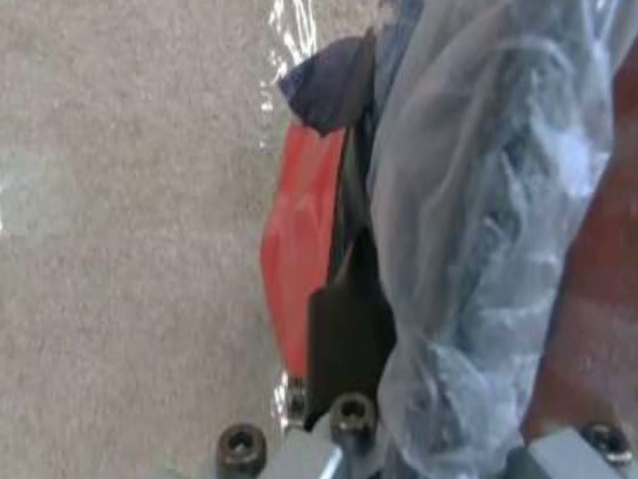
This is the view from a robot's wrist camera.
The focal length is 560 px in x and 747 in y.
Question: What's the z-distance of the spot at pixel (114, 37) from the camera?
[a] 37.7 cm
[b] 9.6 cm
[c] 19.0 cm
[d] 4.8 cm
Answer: a

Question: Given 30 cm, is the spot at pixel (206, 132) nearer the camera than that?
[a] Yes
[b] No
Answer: b

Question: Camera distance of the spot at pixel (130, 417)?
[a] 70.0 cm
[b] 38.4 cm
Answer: b

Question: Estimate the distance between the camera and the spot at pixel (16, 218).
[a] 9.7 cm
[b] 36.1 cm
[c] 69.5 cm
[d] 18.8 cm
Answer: b

